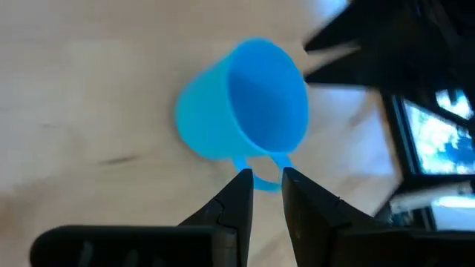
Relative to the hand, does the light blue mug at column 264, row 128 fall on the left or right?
Hmm, right.
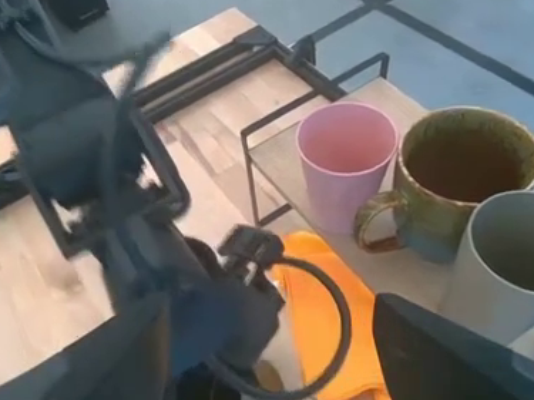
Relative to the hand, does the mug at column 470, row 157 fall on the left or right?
Hmm, right.
